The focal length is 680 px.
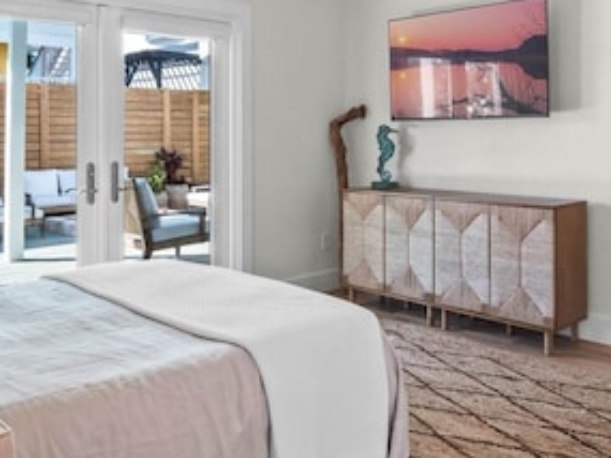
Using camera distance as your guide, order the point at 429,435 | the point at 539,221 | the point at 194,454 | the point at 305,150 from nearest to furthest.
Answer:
the point at 194,454 < the point at 429,435 < the point at 539,221 < the point at 305,150

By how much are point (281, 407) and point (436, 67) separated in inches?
118

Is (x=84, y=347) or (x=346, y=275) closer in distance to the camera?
(x=84, y=347)

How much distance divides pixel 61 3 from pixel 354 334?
2.73m

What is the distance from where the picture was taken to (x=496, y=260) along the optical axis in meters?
3.91

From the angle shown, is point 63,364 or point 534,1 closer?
point 63,364

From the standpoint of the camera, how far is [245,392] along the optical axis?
2.06 m

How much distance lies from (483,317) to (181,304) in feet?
7.19

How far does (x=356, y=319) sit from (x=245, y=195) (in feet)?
8.34

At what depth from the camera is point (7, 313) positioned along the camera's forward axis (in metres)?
2.60

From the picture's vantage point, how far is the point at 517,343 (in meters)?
4.02

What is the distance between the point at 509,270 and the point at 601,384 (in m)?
0.79

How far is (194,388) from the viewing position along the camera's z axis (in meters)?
1.97

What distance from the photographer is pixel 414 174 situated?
491cm

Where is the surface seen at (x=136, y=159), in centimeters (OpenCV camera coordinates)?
(-104, -45, 434)

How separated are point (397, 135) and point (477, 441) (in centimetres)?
264

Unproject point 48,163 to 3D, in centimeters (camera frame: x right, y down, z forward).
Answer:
(-144, -39, 400)

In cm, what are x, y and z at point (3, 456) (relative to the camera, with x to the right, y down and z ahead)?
(-57, 43, 147)

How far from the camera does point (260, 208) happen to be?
491cm

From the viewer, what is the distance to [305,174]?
5.17m

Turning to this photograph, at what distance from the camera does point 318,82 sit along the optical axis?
515cm

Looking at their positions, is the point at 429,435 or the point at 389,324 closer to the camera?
the point at 429,435

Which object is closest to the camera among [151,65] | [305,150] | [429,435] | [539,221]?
[429,435]
